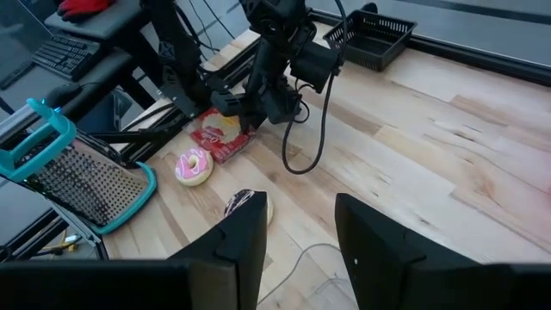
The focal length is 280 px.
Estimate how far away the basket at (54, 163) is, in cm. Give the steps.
True span ≈ 12.4 cm
Edges: (57, 202), (94, 140)
Apparent span = sqrt((94 - 57)^2 + (202 - 140)^2) = 72 px
Distance = focal length * true span / apparent span = 280 * 12.4 / 72 = 48.2 cm
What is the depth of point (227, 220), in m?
0.080
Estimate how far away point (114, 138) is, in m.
0.589
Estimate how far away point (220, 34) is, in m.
2.794
